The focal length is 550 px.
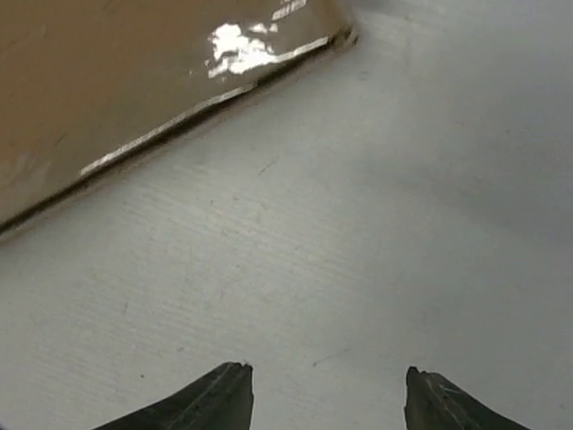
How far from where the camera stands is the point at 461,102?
0.217m

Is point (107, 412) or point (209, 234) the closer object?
point (209, 234)

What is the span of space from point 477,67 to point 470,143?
0.101 feet

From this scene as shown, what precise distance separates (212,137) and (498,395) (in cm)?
17.9

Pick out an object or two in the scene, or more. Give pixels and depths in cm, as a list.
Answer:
- box (38, 31): 23.0 cm

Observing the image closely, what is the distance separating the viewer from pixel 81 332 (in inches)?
12.02

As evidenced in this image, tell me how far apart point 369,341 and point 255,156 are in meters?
0.103

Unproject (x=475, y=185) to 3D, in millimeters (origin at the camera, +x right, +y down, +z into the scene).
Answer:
(80, -12, 227)

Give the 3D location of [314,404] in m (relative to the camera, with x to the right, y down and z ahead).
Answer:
(0.015, 0.095, 0.284)

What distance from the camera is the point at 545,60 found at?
20.4 cm

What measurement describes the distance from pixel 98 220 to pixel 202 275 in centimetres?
5.8

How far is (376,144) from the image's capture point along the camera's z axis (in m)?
0.232

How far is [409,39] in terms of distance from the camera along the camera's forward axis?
214 mm

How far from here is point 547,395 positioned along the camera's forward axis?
25.0 centimetres

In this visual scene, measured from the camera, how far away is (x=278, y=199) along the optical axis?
9.91 inches

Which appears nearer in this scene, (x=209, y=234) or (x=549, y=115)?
(x=549, y=115)

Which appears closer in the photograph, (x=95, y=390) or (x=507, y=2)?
(x=507, y=2)

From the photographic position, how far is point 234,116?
0.243 meters
